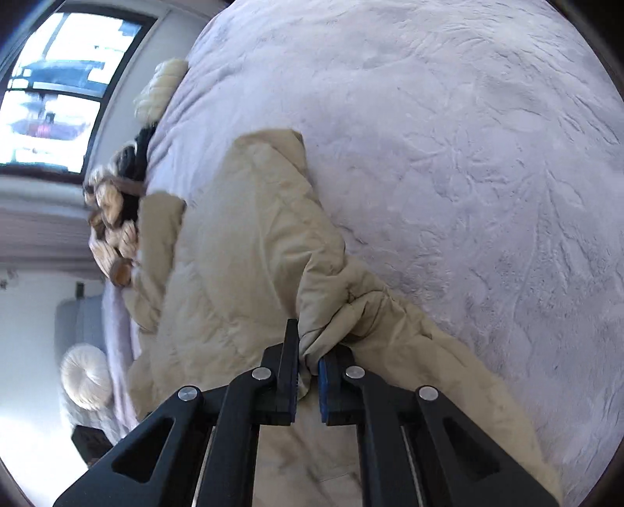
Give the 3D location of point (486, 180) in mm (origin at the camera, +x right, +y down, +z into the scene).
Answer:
(88, -42, 88)

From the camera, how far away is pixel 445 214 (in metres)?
0.104

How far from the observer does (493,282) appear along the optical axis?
0.282ft

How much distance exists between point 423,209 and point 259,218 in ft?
0.288

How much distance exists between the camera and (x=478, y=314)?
8.9 cm

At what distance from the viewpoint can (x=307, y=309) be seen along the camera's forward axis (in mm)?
101

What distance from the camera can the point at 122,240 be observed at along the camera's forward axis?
0.523 meters

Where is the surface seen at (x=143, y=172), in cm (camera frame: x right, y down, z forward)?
(-49.7, -28.4, 57.3)

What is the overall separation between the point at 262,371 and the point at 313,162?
0.464ft

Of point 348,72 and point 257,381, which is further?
point 348,72

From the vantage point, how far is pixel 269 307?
0.130 metres

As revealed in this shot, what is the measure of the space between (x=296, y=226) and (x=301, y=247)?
0.039 ft

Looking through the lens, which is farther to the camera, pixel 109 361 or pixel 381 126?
pixel 109 361

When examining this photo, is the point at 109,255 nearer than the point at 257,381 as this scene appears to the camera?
No

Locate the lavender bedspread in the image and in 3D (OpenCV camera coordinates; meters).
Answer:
[468,155], at (0.083, -0.056, 0.093)

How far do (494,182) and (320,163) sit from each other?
0.113 metres

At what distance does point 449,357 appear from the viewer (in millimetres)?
87

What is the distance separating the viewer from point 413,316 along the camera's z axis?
0.336 ft
